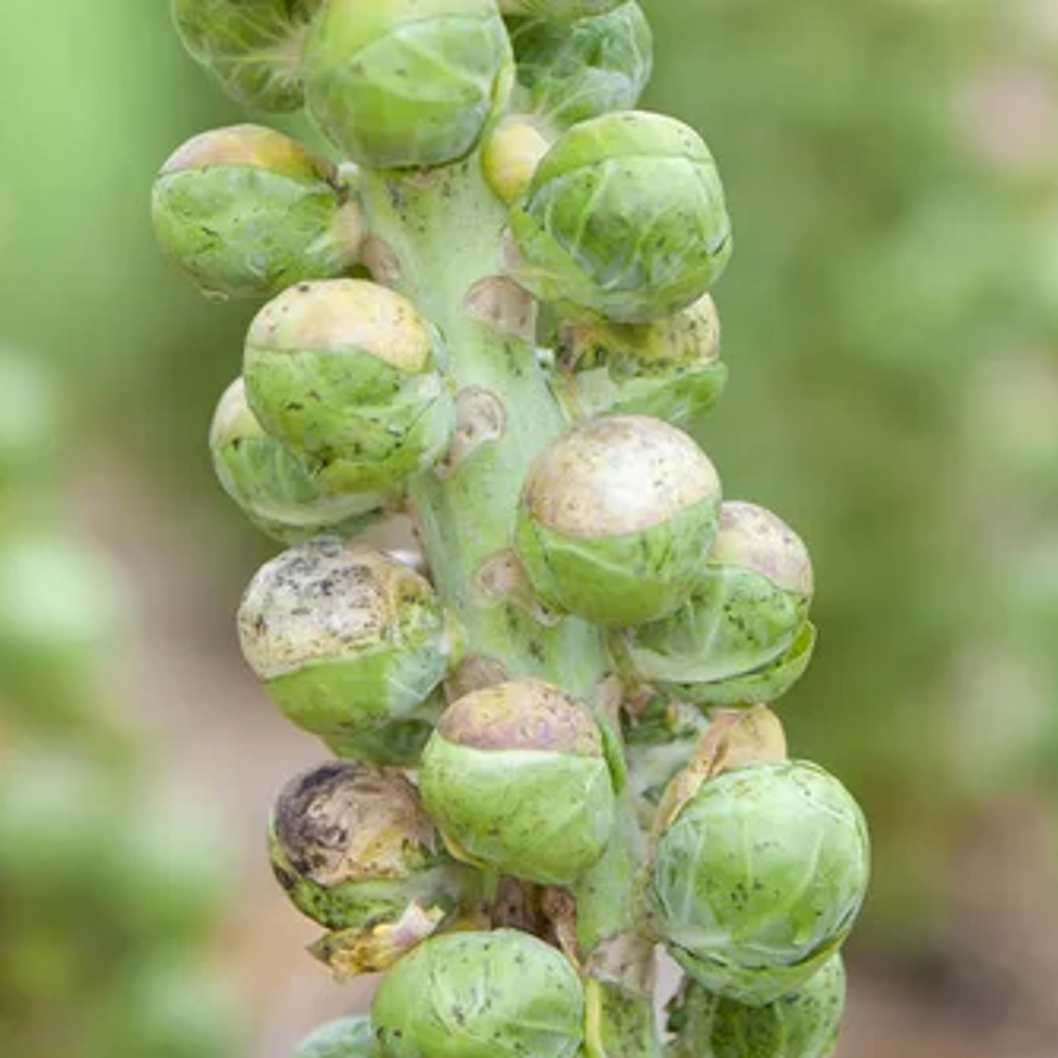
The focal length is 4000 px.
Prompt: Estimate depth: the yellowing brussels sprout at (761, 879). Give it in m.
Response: 0.546 meters

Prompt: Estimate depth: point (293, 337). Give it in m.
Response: 0.549 meters

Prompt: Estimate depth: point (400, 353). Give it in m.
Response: 0.548 meters

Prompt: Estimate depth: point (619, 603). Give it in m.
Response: 0.548 meters

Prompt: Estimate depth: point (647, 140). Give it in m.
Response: 0.554 meters

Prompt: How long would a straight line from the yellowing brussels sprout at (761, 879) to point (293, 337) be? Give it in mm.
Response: 98 millimeters

